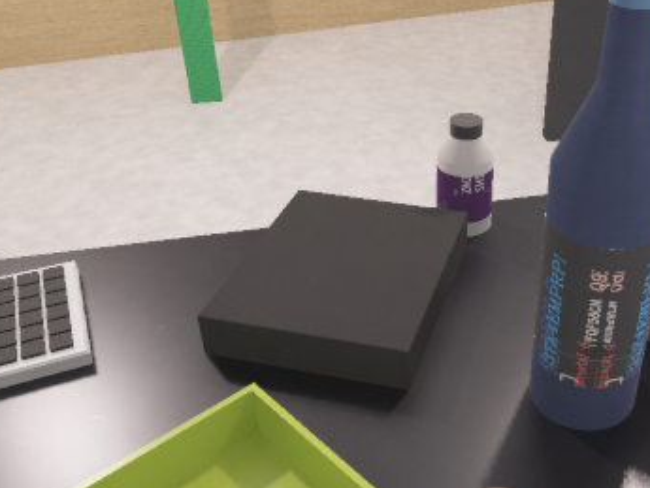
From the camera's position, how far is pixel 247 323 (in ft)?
1.952

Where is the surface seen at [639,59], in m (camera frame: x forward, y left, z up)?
(0.401, -0.166, 0.098)

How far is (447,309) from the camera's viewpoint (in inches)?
25.46

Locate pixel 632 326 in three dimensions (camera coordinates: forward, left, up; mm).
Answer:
(476, -192, -52)

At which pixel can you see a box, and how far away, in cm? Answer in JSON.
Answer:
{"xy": [340, 289], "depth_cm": 62.0}

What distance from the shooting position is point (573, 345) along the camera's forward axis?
0.490 meters

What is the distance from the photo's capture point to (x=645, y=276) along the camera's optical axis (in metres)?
0.456

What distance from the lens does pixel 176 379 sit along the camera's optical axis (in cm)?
60.7

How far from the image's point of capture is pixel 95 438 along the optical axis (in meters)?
0.567

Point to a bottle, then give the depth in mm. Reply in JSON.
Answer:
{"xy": [605, 219], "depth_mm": 433}

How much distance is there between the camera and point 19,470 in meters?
0.550

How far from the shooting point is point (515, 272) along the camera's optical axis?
2.238 feet
